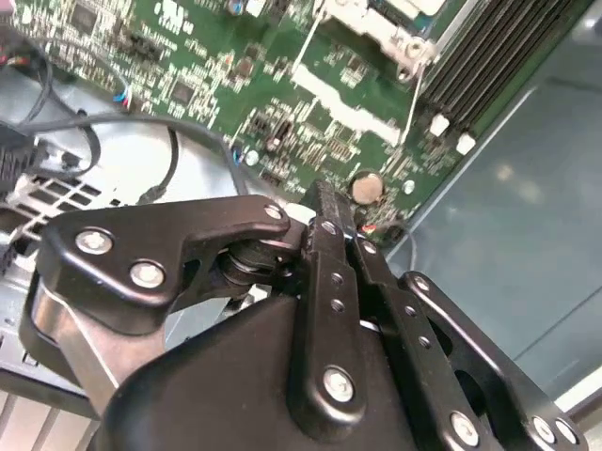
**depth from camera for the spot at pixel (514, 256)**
166mm.

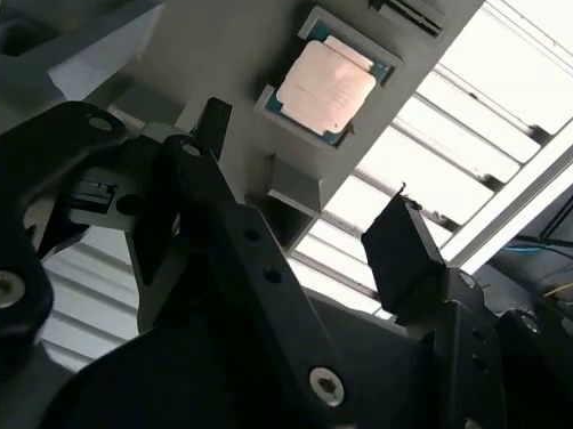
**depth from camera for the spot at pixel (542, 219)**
1290mm.

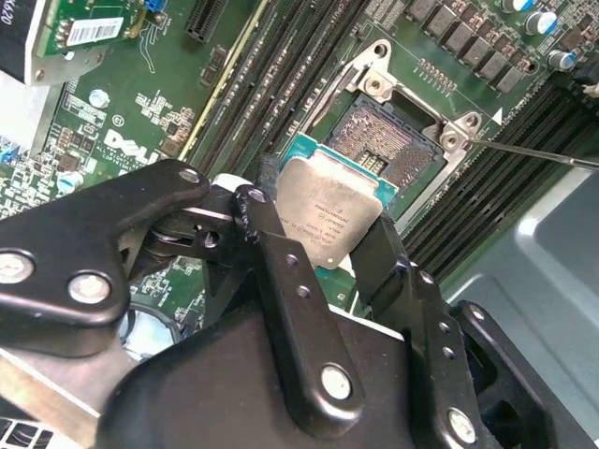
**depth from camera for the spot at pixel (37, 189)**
183mm.

